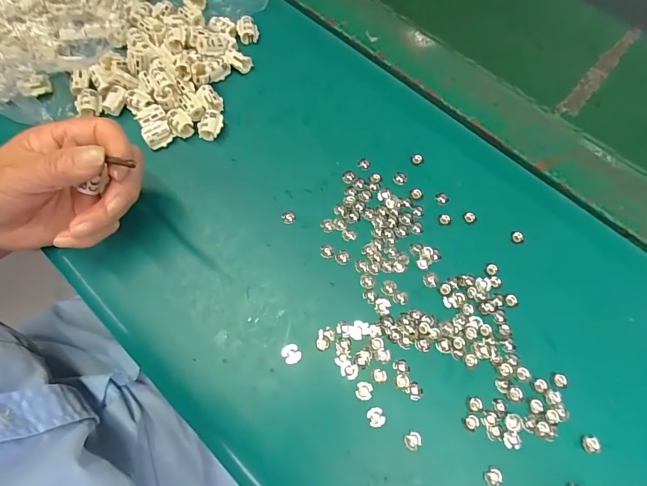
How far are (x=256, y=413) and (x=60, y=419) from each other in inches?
4.92

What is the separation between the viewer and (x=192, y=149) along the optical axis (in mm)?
329

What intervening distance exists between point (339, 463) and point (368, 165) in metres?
0.212

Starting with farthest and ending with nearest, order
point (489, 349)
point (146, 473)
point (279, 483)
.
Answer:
point (146, 473) > point (489, 349) > point (279, 483)

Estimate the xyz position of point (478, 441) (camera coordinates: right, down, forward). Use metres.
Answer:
(0.095, 0.121, 0.252)

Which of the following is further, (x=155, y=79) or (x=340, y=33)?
(x=340, y=33)

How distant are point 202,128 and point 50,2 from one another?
196mm

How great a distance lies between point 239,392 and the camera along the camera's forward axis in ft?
0.857

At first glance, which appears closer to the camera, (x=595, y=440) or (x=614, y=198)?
(x=595, y=440)

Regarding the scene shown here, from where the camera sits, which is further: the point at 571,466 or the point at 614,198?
the point at 614,198

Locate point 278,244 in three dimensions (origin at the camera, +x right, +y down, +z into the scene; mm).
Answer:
(-33, 1, 299)

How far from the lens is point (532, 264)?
11.54 inches

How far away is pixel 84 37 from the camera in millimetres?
357

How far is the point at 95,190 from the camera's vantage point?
0.264 m

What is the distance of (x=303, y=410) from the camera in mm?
258

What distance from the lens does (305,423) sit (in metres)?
0.256

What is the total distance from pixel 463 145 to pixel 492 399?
19.1 centimetres

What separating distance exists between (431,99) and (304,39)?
12.8 cm

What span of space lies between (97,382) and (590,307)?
400mm

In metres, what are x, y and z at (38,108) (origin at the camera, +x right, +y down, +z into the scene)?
(-0.230, -0.109, 0.323)

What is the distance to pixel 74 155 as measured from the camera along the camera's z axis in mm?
237

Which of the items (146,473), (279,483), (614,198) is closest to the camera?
(279,483)

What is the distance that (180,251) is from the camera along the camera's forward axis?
0.974 ft
